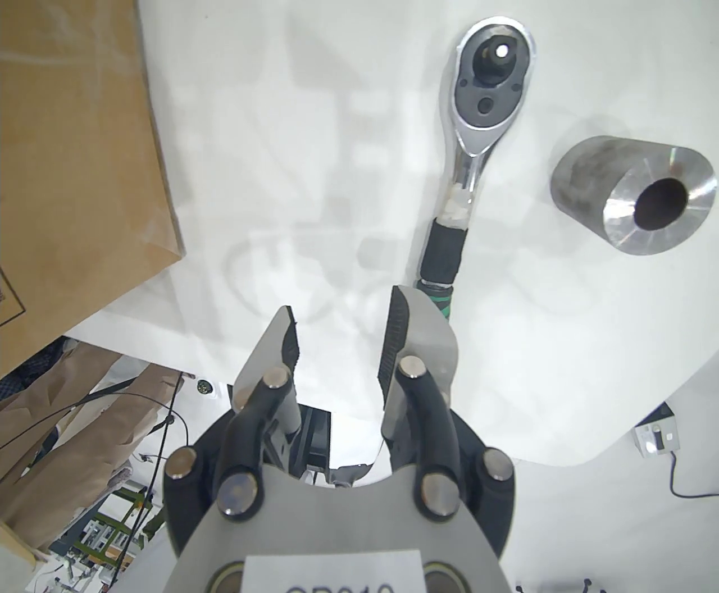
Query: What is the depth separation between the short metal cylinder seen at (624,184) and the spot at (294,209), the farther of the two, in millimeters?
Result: 85
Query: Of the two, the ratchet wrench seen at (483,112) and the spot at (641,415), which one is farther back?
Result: spot at (641,415)
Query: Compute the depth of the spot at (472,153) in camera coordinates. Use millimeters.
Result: 128
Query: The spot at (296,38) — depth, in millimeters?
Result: 124
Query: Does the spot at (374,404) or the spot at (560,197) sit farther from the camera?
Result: spot at (374,404)
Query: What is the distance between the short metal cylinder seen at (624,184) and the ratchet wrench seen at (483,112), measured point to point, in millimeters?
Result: 63
